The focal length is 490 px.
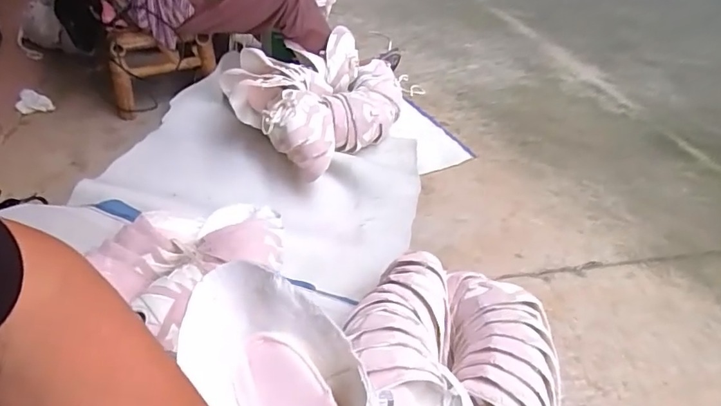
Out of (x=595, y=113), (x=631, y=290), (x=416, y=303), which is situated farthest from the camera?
(x=595, y=113)

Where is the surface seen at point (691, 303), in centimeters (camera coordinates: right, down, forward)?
(70.8, 21.5, 104.8)

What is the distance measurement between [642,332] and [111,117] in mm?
1443

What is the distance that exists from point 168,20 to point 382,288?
36.72 inches

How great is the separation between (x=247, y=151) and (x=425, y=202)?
1.674ft

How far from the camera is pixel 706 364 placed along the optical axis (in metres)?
0.923

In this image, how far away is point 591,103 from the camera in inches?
70.65

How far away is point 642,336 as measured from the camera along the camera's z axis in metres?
0.968

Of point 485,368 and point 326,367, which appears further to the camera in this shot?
point 485,368

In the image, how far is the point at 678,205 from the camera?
1.323 meters

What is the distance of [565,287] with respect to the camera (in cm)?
104.4

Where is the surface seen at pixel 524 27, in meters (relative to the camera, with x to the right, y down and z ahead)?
(0.821, -0.876, 2.447)

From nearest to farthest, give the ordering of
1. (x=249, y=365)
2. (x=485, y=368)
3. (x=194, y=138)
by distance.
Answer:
(x=249, y=365)
(x=485, y=368)
(x=194, y=138)

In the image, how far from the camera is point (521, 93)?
1811mm

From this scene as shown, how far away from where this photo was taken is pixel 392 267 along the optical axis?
2.884 feet

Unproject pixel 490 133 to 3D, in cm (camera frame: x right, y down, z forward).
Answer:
(40.5, -21.6, 152.8)

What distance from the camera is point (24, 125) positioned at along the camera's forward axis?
4.349ft

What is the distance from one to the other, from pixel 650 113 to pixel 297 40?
127.6 cm

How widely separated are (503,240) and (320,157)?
46.9 centimetres

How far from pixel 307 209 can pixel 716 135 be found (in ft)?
4.670

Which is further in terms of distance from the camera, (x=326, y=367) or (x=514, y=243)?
(x=514, y=243)

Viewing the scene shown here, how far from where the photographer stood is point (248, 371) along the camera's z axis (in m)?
0.445

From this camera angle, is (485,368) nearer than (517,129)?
Yes
